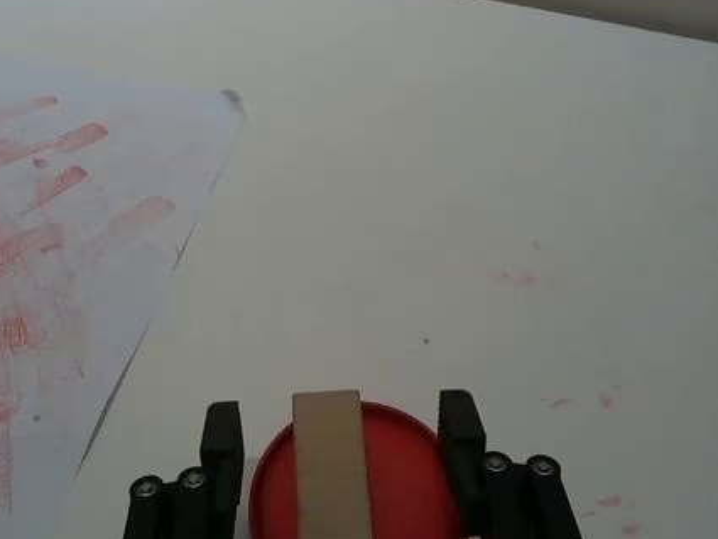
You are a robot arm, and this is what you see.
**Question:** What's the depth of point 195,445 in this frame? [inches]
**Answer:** Roughly 8.2 in

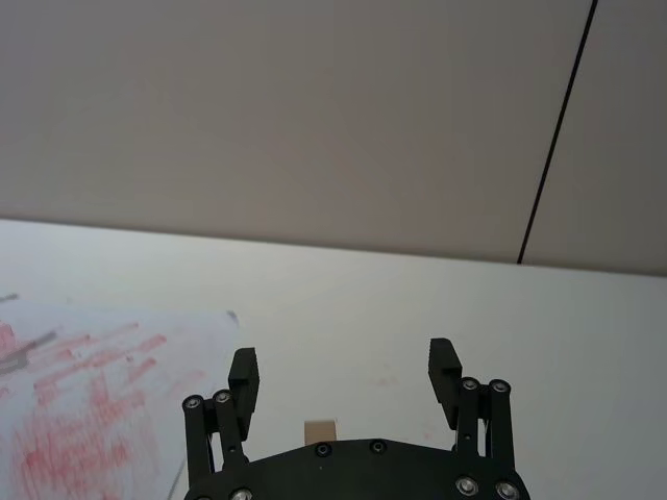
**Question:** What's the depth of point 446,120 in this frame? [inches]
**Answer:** Roughly 14.8 in

